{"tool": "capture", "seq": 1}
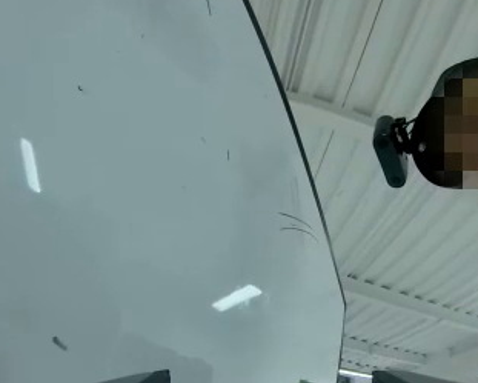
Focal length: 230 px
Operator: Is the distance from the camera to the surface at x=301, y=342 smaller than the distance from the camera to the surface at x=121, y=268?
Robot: nope
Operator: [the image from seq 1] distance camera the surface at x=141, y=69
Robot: about 180 mm
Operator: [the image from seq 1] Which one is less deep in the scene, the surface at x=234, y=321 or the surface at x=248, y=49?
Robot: the surface at x=234, y=321
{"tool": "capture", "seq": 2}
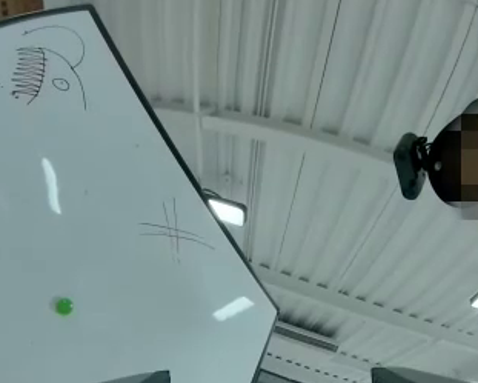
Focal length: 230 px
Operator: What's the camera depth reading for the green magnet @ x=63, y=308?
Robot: about 353 mm
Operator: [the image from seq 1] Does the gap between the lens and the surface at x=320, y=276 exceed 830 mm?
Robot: nope
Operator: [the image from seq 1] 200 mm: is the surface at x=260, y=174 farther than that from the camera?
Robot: yep
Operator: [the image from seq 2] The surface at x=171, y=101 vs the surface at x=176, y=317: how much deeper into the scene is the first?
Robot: about 1570 mm
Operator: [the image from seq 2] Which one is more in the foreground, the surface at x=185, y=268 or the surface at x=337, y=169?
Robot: the surface at x=185, y=268
